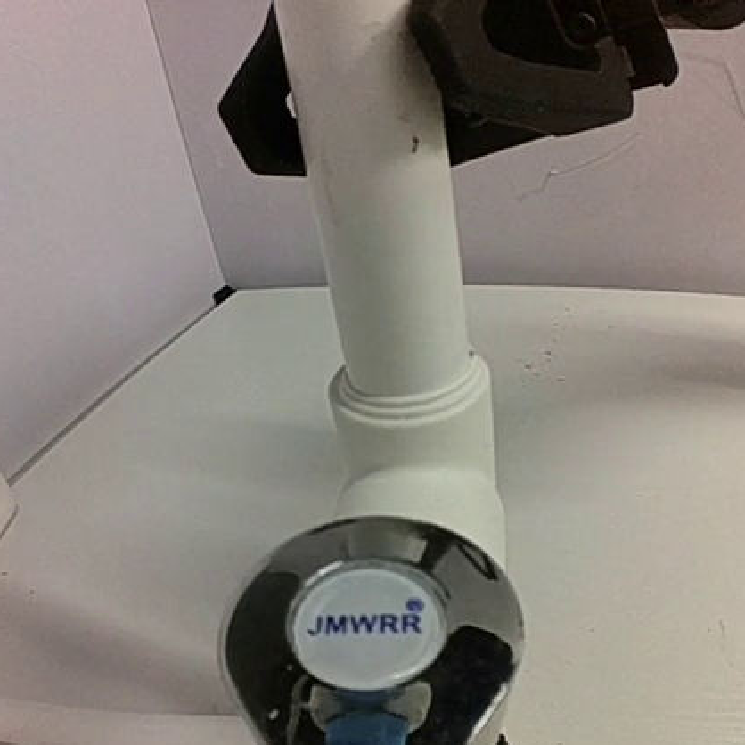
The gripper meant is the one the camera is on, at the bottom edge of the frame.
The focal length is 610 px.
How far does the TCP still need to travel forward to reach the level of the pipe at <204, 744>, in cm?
Close to 9.6 centimeters.
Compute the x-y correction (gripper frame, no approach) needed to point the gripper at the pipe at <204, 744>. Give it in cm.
Go 9.0 centimeters to the left and 16.0 centimeters down.
